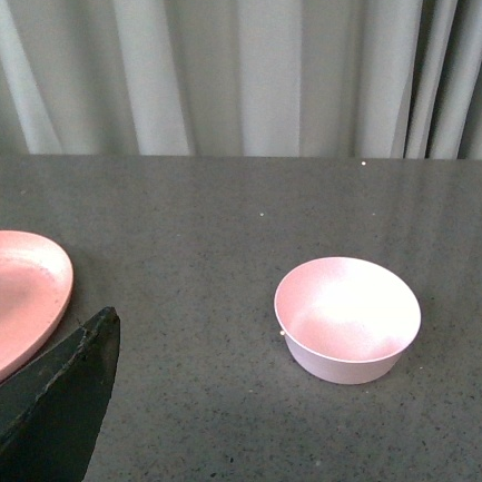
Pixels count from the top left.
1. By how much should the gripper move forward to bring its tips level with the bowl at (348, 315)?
252 mm
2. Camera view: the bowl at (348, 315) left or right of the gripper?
right
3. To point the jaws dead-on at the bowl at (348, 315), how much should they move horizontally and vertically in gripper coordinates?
right 71 mm, down 227 mm
